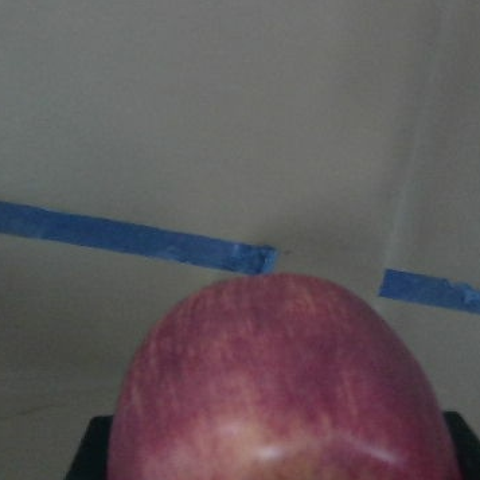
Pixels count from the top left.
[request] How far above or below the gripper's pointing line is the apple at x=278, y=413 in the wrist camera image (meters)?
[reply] 0.026 m up
